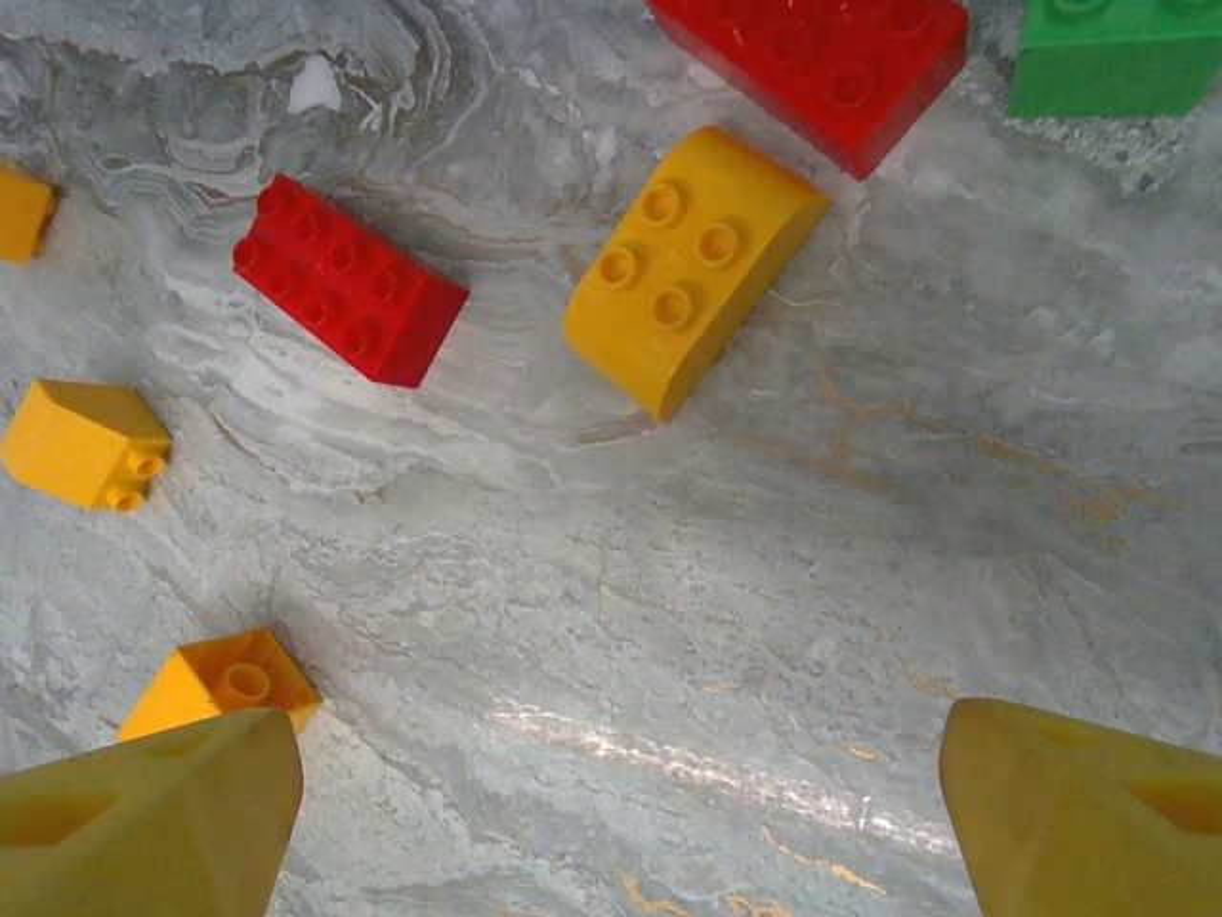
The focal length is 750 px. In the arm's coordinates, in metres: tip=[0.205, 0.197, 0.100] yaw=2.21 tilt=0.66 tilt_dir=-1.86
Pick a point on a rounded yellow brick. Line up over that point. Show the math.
Rounded yellow brick: pixel (692, 260)
Spot straight below the gripper: (776, 635)
Error right in the image ≈ -0.010 m
Error up in the image ≈ 0.082 m
Image right, in the arm's axes = (cos(yaw), sin(yaw)) = (cos(2.21), sin(2.21)) = (-0.597, 0.803)
Image up, in the arm's axes = (-sin(yaw), cos(yaw)) = (-0.803, -0.597)
Move = error right × image right + error up × image up = -0.010 × (-0.597, 0.803) + 0.082 × (-0.803, -0.597) = (-0.060, -0.057) m
New position = tip + move = (0.205, 0.197) + (-0.060, -0.057) = (0.145, 0.140) m
Distance to move = √((-0.060)² + (-0.057)²) = 0.083 m
Lined up before moving (within 0.02 m)? 0.083 ≥ 0.02, so no
